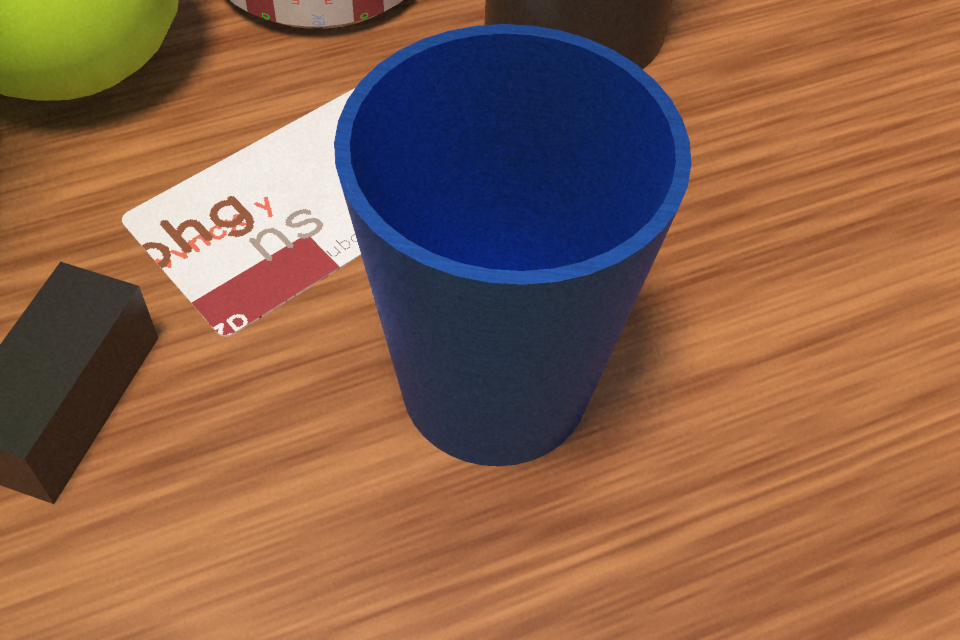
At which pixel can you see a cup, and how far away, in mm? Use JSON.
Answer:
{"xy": [514, 196], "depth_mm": 264}

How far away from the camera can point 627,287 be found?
0.211 meters

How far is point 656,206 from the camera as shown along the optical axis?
22.2 centimetres

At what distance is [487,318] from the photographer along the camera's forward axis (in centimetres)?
20.5

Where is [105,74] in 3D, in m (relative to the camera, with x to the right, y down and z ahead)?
(-0.107, -0.070, 0.314)

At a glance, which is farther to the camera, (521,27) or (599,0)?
(599,0)

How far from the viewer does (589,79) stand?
23.3 centimetres

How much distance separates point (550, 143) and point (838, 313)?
4.06 inches

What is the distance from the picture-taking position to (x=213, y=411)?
0.277m

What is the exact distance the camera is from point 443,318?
21.0cm

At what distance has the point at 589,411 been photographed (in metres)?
0.280

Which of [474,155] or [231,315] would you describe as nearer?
[474,155]

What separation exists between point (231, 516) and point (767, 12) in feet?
0.798

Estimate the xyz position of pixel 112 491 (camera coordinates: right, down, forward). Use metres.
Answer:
(-0.088, 0.041, 0.264)

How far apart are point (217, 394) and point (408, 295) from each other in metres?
0.091

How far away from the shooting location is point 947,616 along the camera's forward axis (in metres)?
0.252

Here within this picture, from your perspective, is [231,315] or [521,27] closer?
[521,27]

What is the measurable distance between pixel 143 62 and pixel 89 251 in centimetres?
6.1
